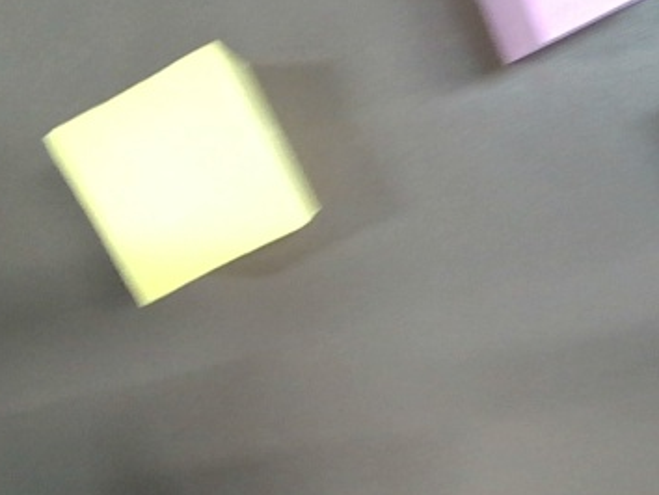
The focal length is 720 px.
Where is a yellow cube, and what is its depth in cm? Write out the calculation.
Pixel: (183, 173)
Edge pixels: (136, 86), (232, 260)
Size in pixels = √((232 - 136)² + (260 - 86)²) = 199 px
Actual size ≈ 6.1 cm
Depth = focal length × actual size / size in pixels = 720 × 6.1 / 199 = 22.1 cm
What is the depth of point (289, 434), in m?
0.303
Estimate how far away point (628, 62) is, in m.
0.273
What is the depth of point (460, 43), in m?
0.272
